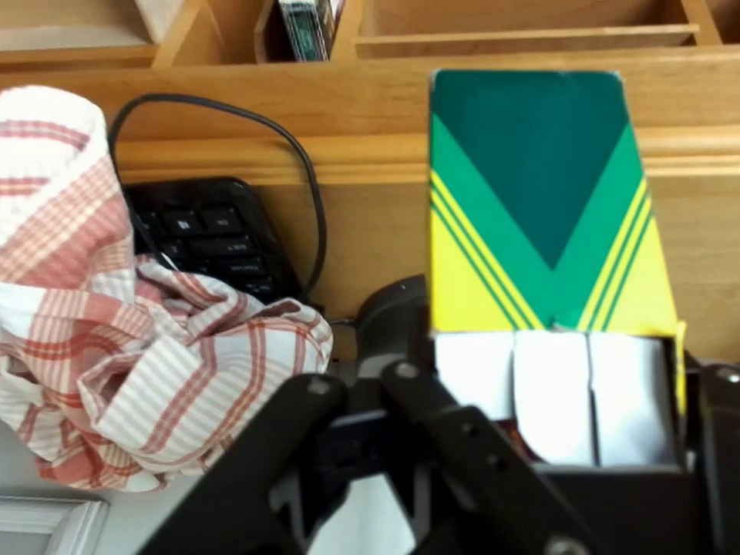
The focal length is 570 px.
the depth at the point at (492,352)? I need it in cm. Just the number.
12.5

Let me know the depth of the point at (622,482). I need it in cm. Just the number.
8.9

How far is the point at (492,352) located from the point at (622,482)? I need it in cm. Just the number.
4.2

